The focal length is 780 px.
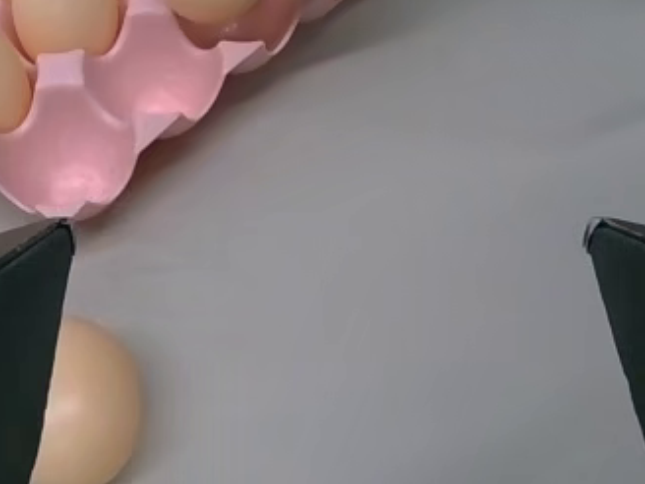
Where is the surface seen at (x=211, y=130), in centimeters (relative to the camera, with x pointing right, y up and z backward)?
(-4.2, 4.2, -28.9)

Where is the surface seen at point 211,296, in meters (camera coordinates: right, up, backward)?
(-0.035, -0.017, -0.245)

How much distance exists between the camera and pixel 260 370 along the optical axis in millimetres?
232

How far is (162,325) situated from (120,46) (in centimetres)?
10.6

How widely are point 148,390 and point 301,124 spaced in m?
0.120

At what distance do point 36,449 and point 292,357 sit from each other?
0.496 ft

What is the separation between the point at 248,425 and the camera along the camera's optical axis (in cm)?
22.1

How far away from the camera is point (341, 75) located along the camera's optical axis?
310 millimetres

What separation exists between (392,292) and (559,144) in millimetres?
96

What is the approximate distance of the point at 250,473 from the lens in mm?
214

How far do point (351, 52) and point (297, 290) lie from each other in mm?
119

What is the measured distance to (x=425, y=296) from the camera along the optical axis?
0.252m

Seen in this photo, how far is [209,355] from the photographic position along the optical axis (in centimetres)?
23.3

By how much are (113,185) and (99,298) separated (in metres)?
0.038

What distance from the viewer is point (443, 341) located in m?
0.243

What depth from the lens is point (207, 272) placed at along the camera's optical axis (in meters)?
0.250

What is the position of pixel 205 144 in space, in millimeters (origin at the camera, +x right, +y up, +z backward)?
(-44, 36, -285)

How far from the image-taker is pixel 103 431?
0.198m
